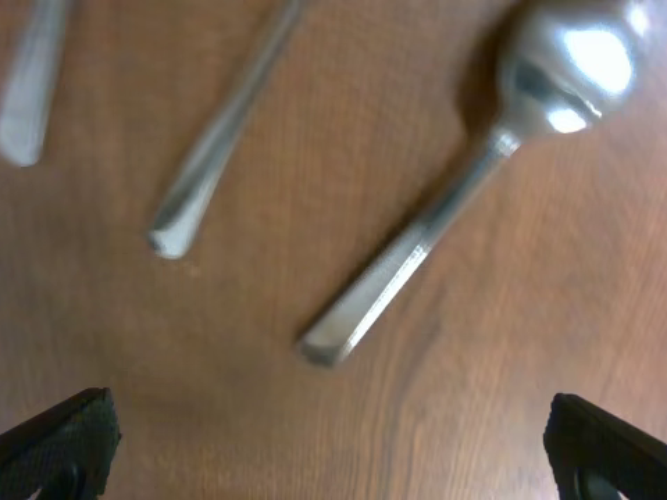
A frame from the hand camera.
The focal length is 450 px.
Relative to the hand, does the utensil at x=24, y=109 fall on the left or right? Should be left.
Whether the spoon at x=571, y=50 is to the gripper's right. yes
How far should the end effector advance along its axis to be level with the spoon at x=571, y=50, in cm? Approx. 9.0cm.
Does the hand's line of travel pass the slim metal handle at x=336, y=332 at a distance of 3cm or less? no
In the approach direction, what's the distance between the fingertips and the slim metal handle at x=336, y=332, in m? Still 0.090m.
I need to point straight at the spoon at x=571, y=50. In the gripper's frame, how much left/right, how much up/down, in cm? It's 8.0cm to the right and 6.9cm up in the gripper's frame.
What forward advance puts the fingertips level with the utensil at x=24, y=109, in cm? Something like 11.2cm.
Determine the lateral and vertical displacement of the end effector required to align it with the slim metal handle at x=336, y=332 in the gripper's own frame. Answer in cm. Shift 0.3cm to the right and 4.2cm down.
